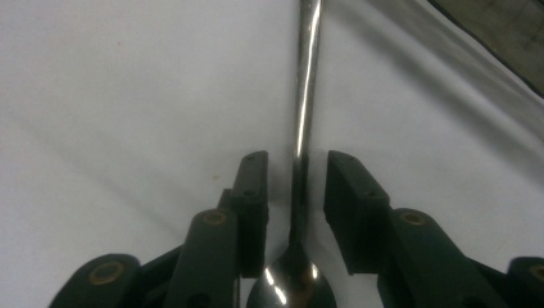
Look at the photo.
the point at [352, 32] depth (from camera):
4.2 in.
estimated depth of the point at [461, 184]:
4.4 in.
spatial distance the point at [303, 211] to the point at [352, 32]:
2.9 in.
